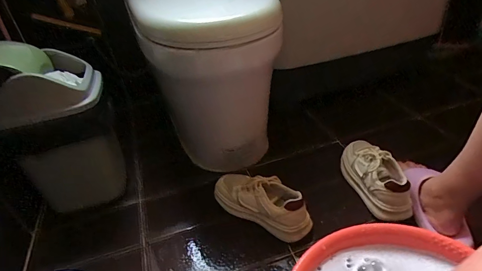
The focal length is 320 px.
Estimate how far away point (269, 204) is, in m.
0.70
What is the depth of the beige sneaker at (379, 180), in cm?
76.5
